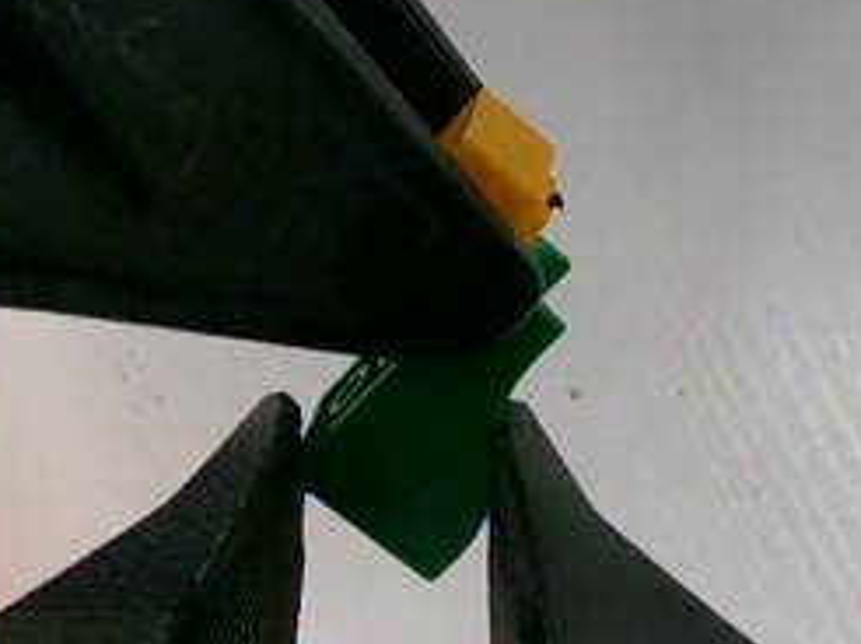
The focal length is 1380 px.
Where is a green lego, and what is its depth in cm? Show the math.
Position in the image: (400, 439)
Edges: (340, 380), (492, 444)
Apparent span = sqrt((492 - 340)^2 + (444 - 380)^2) = 165 px
True span: about 1.7 cm
Depth = focal length * true span / apparent span = 1380 * 1.7 / 165 = 14.2 cm
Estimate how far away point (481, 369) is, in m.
0.132
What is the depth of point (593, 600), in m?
0.091
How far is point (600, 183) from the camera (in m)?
0.272
